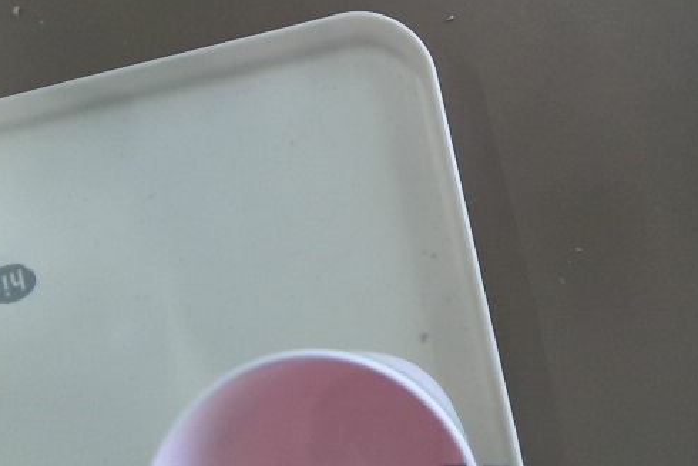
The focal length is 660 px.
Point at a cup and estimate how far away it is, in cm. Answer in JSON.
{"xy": [315, 418], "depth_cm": 21.8}
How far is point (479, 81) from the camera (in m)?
0.276
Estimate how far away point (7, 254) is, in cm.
28.8
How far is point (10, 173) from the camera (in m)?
0.295
